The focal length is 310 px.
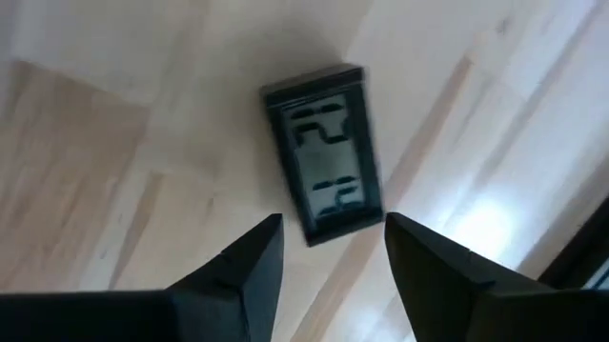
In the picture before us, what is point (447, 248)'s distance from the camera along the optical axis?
0.08m

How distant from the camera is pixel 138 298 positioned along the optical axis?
1.40 inches

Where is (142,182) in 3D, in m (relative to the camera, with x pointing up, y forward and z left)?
(-0.004, 0.110, 0.057)

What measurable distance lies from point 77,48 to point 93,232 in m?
0.06

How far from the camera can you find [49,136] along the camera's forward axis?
98 mm

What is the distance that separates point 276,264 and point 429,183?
84mm

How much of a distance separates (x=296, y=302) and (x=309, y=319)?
0.01m

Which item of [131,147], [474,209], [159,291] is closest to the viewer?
[159,291]

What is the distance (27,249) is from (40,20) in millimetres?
77

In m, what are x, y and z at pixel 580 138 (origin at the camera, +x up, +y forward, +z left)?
(0.016, 0.152, -0.140)

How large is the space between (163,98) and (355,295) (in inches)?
4.99

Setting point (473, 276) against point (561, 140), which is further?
point (561, 140)

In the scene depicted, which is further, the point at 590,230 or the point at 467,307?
the point at 590,230

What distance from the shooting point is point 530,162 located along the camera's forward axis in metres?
0.15

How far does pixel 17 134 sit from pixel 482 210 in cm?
19.1

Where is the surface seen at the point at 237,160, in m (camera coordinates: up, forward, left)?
(0.004, 0.115, 0.025)

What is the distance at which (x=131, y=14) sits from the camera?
3.56 inches

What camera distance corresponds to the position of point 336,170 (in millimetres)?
112

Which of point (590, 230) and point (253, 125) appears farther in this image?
point (590, 230)

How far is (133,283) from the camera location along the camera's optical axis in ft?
0.41

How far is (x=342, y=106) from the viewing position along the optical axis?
0.10 metres

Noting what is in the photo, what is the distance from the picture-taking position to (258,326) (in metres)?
0.07

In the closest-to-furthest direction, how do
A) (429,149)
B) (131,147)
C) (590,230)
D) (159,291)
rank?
(159,291) → (131,147) → (429,149) → (590,230)
